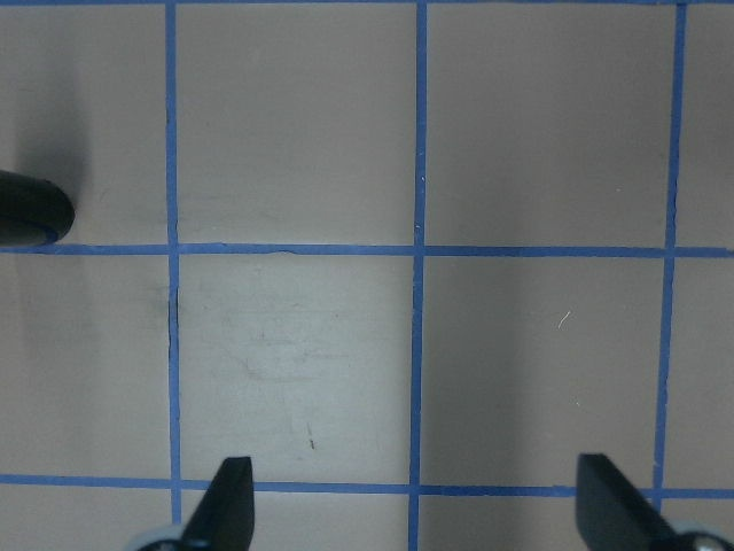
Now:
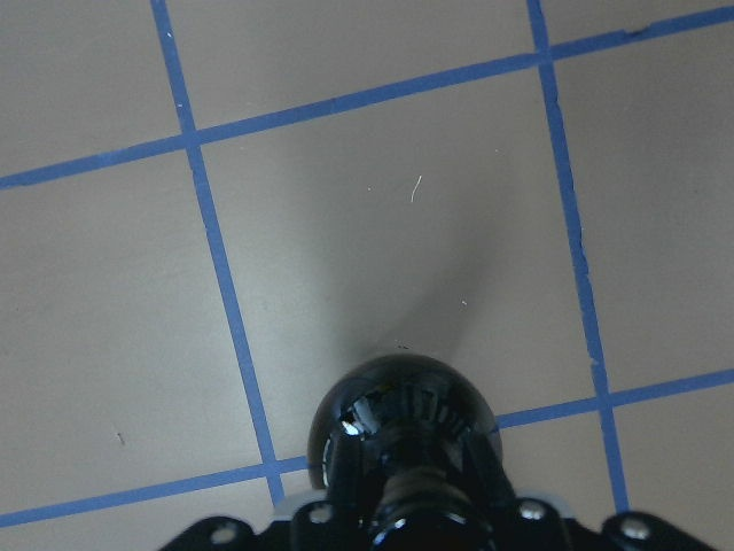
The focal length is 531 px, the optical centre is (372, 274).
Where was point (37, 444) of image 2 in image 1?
[248, 435]
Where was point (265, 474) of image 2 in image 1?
[408, 492]
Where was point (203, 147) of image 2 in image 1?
[426, 258]
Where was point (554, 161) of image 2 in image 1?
[660, 322]
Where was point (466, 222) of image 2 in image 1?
[592, 349]
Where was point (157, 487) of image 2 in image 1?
[328, 485]
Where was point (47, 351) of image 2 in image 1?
[276, 371]
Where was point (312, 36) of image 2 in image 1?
[519, 202]
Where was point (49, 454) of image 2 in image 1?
[256, 444]
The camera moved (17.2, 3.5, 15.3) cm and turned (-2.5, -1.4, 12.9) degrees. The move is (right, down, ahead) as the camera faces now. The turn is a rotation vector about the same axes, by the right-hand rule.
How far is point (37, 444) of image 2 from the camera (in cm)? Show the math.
Same point in image 1: (248, 435)
Lens distortion: small
Corrected for the turn = (248, 435) rotated by (2.5, 1.4, -12.9) degrees = (299, 431)
Shift in x = 299 - 37 = 262 px
Pixels from centre = 299 - 372 = -73 px
Depth = (focal length * move right - pixels from centre * move ahead) / shift = (531 * 17.2 - (-73) * 15.3) / 262 = (9133.2 - (-1116.9)) / 262 = 10250.1 / 262 = 39.1 cm
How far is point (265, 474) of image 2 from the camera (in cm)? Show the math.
Same point in image 1: (408, 492)
Lens distortion: small
Corrected for the turn = (408, 492) rotated by (2.5, 1.4, -12.9) degrees = (465, 451)
Shift in x = 465 - 265 = 200 px
Pixels from centre = 465 - 372 = 93 px
Depth = (focal length * move right - pixels from centre * move ahead) / shift = (531 * 17.2 - 93 * 15.3) / 200 = (9133.2 - 1422.9) / 200 = 7710.3 / 200 = 38.6 cm
